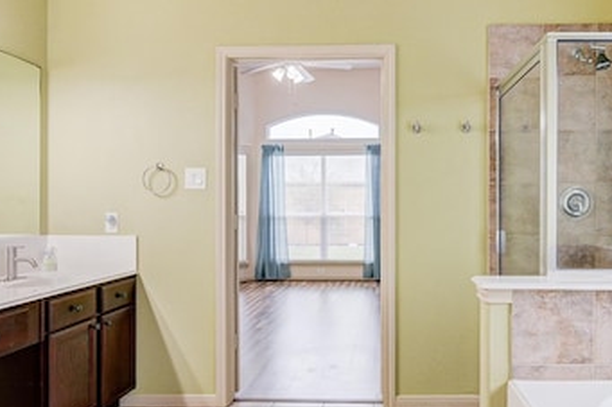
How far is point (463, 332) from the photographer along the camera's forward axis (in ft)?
10.5

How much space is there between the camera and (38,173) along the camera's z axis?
10.9ft

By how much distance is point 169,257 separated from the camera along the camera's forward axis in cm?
335

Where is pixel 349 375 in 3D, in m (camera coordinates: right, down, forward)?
(0.29, 1.17, 3.85)

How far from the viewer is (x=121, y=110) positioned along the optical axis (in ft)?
11.1

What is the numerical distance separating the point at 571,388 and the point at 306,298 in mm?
5417

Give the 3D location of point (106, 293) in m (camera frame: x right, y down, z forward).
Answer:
(-1.04, 0.47, 3.02)

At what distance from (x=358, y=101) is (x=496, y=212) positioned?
5700 mm

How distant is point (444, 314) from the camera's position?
3221mm

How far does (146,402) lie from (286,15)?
2.37 m

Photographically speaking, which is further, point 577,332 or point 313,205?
point 313,205

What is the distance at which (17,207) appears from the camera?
312 centimetres

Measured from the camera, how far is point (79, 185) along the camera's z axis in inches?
133

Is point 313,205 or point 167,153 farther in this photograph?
point 313,205

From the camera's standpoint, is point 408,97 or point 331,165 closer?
point 408,97

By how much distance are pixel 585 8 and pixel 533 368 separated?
2.19 m

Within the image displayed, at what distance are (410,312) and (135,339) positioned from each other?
62.8 inches

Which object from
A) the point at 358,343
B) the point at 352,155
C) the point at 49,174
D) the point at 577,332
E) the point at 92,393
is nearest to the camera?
the point at 577,332

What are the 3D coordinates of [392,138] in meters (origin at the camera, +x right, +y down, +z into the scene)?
(0.49, -0.36, 3.23)

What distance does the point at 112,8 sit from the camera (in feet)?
11.1

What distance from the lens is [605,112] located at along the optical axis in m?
2.63

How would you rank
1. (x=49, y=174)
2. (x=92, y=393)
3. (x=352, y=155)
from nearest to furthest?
(x=92, y=393) → (x=49, y=174) → (x=352, y=155)

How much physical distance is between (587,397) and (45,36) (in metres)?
3.30
